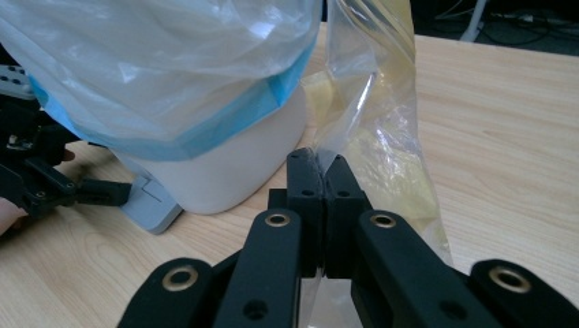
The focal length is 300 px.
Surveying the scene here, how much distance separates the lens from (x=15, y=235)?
0.291 m

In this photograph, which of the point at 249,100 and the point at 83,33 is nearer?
the point at 83,33

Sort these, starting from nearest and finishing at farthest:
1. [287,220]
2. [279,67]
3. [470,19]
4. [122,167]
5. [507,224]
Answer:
1. [287,220]
2. [279,67]
3. [507,224]
4. [122,167]
5. [470,19]

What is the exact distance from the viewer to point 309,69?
412mm

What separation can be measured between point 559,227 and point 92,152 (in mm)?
469

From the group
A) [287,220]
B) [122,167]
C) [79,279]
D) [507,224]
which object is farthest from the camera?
[122,167]

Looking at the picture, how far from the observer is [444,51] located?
0.395 m

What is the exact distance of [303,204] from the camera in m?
0.081

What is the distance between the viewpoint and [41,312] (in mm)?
236

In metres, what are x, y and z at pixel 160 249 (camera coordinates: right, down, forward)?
(-0.112, 0.075, 0.258)

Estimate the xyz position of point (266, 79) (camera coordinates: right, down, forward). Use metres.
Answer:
(-0.015, -0.059, 0.210)

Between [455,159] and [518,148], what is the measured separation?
6.0 cm

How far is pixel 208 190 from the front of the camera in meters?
0.242

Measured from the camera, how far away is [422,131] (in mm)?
305

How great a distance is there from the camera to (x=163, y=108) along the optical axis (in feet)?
0.544

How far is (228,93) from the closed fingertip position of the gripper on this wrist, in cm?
10.4

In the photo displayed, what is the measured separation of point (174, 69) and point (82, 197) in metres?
0.173

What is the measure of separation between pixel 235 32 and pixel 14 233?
12.30 inches

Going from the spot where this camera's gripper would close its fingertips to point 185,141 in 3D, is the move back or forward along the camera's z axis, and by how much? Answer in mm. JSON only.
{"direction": "forward", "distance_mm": 80}

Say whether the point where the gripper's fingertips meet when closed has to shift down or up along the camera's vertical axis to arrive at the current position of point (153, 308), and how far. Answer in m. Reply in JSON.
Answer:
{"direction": "down", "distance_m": 0.018}

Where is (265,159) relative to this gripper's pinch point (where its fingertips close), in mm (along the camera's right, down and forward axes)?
(-30, -11, 154)

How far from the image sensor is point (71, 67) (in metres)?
0.142

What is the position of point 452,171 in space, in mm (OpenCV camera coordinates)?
(149, 7, 269)

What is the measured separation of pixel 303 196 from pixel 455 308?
43 mm

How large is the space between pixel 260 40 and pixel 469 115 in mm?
251

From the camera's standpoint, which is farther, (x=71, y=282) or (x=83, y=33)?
(x=71, y=282)

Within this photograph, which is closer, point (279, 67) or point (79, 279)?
point (279, 67)
